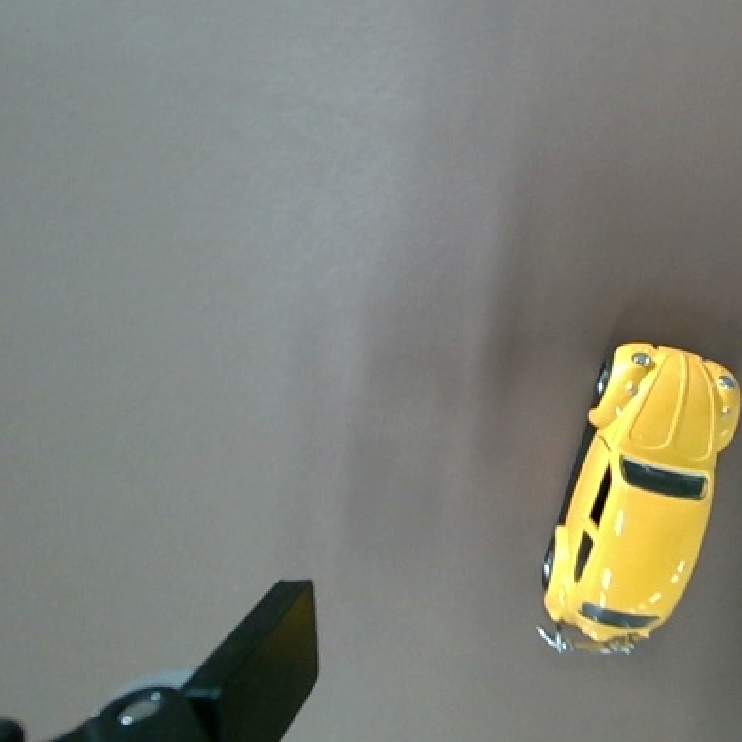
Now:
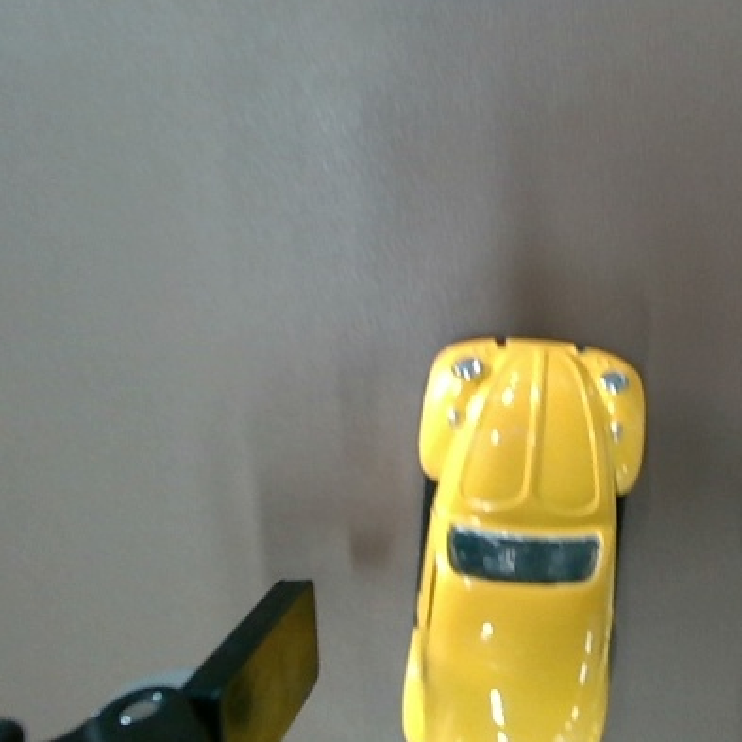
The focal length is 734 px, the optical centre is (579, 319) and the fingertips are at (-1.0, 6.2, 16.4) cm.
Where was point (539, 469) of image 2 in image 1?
[678, 429]
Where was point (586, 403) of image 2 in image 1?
[711, 392]
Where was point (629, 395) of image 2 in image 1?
[734, 391]
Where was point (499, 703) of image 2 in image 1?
[636, 565]
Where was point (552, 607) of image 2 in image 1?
[676, 510]
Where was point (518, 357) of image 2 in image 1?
[670, 357]
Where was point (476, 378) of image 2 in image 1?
[647, 366]
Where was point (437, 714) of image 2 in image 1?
[593, 570]
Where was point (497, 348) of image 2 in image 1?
[654, 350]
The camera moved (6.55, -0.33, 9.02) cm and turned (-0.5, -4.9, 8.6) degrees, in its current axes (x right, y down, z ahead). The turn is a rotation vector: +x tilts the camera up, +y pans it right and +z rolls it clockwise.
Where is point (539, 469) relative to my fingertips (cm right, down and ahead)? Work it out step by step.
Match in image 1: (678, 429)
Lens distortion: small
With the camera's turn undone = (678, 429) rotated by (0.5, 4.9, -8.6) degrees = (758, 403)
Disparity in x = 758 - 539 = 219 px
Pixels from centre = 758 - 579 = 179 px
Depth = (focal length * move right - pixels from centre * move ahead) / disparity = (734 * 6.55 - 179 * 9.02) / 219 = (4807.7 - 1614.58) / 219 = 3193.12 / 219 = 14.6 cm
Right of the camera = (x - centre x) * depth / focal length = (539 - 579) * 14.6 / 734 = -0.8 cm
Down from the camera = (y - centre y) * depth / focal length = (469 - 319) * 14.6 / 734 = 3.0 cm
From the fingertips = (right, down, depth) - fingertips = (-0.8, 3.0, 14.6) - (-1.0, 6.2, 16.4) = (0.2, -3.2, -1.8) cm
Between the fingers? no
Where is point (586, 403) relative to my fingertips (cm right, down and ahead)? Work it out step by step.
Match in image 1: (711, 392)
Lens distortion: small
With the camera's turn undone = (711, 392) rotated by (0.5, 4.9, -8.6) degrees = (786, 361)
Disparity in x = 786 - 586 = 200 px
Pixels from centre = 786 - 579 = 207 px
Depth = (focal length * move right - pixels from centre * move ahead) / disparity = (734 * 6.55 - 207 * 9.02) / 200 = (4807.7 - 1867.14) / 200 = 2940.56 / 200 = 14.7 cm
Right of the camera = (x - centre x) * depth / focal length = (586 - 579) * 14.7 / 734 = 0.1 cm
Down from the camera = (y - centre y) * depth / focal length = (403 - 319) * 14.7 / 734 = 1.7 cm
From the fingertips = (right, down, depth) - fingertips = (0.1, 1.7, 14.7) - (-1.0, 6.2, 16.4) = (1.1, -4.5, -1.7) cm
Between the fingers? no
